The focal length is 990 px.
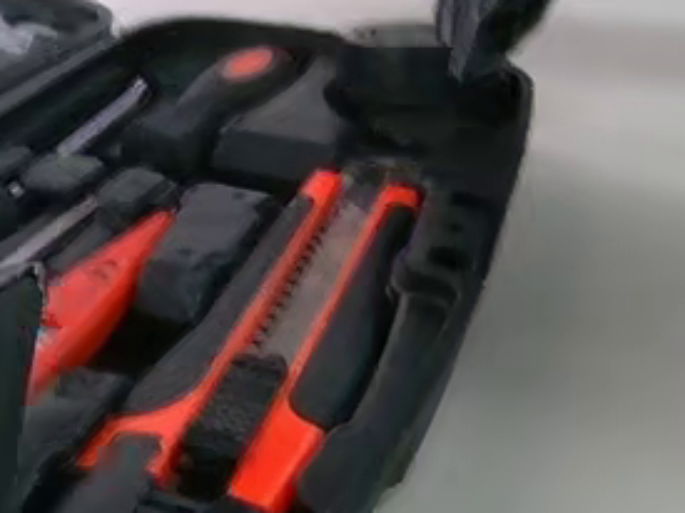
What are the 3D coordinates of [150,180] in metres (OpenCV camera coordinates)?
(-0.049, -0.019, 0.249)

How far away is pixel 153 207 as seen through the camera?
24.4cm

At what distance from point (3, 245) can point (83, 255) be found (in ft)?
0.063

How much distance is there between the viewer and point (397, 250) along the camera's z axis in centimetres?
22.8

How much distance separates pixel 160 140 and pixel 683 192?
159mm

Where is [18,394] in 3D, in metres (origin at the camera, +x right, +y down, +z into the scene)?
(-0.032, 0.013, 0.094)

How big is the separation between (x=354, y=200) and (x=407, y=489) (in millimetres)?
84

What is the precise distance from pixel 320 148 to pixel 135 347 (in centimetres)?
8.6

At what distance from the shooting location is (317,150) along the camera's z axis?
269 mm

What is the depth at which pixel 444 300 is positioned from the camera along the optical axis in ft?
0.679

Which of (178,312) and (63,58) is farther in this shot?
(63,58)

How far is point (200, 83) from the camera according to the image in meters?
0.303

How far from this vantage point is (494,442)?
204 mm

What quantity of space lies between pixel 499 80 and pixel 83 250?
5.28 inches

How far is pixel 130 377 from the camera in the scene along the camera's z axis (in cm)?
20.1

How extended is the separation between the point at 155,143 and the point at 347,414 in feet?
0.388

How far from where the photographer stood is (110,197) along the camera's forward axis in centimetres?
24.2

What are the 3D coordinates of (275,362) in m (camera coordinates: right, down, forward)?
(-0.014, 0.021, 0.193)

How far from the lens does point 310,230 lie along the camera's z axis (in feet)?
0.765
